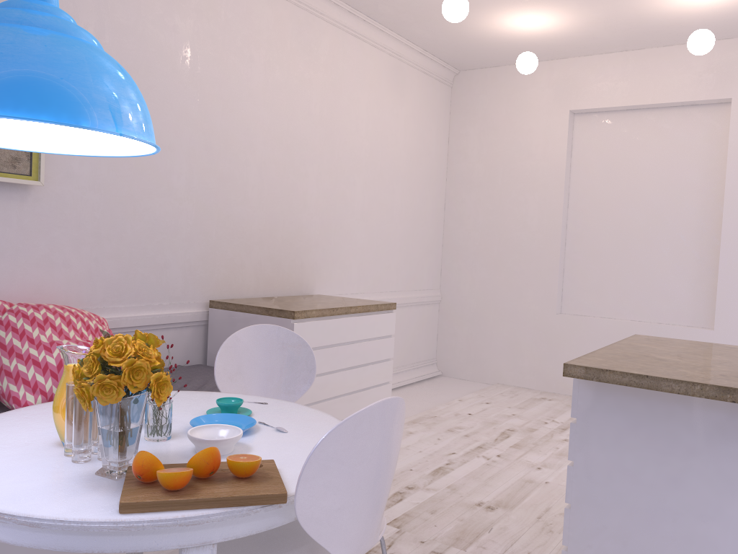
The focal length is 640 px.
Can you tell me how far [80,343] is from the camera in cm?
266

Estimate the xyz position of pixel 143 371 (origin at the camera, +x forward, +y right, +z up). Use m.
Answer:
(1.45, -0.51, -0.21)

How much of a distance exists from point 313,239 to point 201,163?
44.3 inches

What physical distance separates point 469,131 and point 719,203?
2235 millimetres

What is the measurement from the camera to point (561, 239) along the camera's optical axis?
5.62m

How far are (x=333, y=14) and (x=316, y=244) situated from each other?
1.64 meters

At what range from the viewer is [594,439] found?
2.24m

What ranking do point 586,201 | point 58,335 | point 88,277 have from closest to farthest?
1. point 58,335
2. point 88,277
3. point 586,201

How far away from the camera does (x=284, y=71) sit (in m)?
4.20

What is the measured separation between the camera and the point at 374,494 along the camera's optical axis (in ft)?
5.03

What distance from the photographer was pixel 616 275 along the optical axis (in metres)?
5.48

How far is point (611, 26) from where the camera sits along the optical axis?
15.6 feet

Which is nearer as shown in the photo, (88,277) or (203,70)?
(88,277)

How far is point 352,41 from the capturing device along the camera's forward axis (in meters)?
4.80

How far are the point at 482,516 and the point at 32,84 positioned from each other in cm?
252

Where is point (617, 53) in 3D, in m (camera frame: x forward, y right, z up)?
(5.33, 2.07, 1.86)

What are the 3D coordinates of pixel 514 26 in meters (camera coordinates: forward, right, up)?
(4.86, 1.11, 1.90)

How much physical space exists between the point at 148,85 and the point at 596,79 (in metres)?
3.78

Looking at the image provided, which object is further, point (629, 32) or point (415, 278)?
point (415, 278)

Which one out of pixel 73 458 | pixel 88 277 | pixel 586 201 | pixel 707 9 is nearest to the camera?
pixel 73 458

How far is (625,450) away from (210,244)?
8.33ft

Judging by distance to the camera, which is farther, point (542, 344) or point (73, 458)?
point (542, 344)

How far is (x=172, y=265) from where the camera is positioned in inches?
140
